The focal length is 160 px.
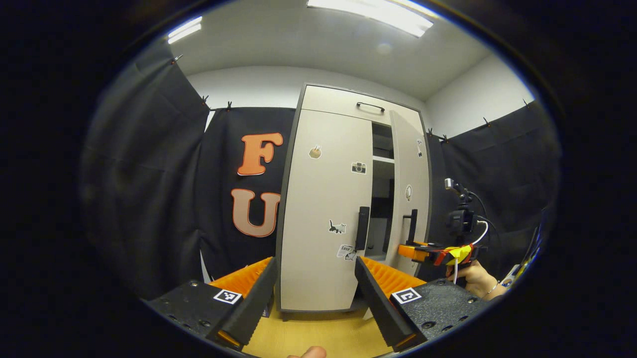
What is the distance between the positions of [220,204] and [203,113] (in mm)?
742

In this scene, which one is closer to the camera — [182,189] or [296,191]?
[296,191]

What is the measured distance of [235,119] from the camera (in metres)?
0.974

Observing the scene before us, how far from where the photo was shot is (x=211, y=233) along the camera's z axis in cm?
79.3

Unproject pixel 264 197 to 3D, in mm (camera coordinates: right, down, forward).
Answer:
(-314, 101, 897)

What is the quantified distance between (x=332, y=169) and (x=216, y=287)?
0.432 meters

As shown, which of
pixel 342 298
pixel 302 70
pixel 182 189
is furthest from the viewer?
pixel 302 70

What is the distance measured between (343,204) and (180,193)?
2.934ft

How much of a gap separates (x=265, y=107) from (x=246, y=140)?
0.348m

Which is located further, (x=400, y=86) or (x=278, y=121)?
(x=400, y=86)

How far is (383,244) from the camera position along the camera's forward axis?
0.756m

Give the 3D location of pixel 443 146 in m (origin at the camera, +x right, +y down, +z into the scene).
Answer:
(1.175, -0.373, 1.111)

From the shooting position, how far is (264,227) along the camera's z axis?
2.868 feet

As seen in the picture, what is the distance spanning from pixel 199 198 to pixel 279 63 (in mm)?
2228

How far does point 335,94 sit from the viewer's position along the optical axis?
1.749 ft

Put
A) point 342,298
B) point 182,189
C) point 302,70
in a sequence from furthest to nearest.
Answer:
point 302,70
point 182,189
point 342,298

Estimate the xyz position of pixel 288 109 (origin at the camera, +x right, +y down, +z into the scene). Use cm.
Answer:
(-21.0, -61.2, 105.0)

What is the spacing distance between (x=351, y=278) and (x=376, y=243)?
0.399 metres

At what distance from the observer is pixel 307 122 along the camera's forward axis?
1.591 ft

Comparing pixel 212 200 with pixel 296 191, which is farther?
pixel 212 200

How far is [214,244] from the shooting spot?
0.790 m

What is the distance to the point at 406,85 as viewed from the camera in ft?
5.721

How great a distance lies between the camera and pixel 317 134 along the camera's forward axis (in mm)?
480
